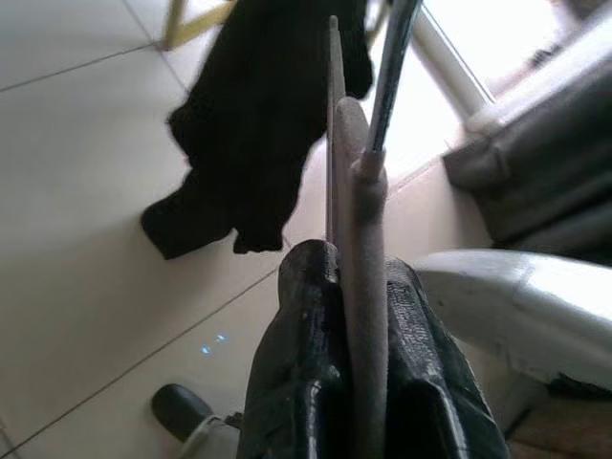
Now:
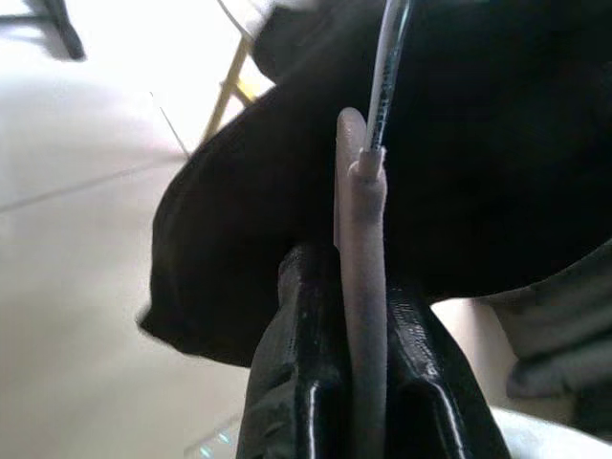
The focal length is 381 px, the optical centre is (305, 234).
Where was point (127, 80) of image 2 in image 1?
out of view
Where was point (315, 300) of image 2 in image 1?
on the gripper
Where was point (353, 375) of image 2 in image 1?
on the gripper
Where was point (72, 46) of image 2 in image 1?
out of view
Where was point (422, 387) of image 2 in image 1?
on the gripper
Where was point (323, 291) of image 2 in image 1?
on the gripper
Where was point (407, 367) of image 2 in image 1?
on the gripper
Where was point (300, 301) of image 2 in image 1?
on the gripper
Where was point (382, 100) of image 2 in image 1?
on the gripper
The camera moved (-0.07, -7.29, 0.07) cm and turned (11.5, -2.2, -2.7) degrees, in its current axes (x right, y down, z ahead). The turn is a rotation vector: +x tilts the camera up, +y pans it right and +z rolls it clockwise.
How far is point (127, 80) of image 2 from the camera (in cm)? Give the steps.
Match in image 1: out of view, so can't triangulate
Depth by eye ~ 93.5 cm
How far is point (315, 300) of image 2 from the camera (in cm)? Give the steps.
Match in image 1: it moves with the camera, so can't triangulate
Depth by eye ~ 6.5 cm
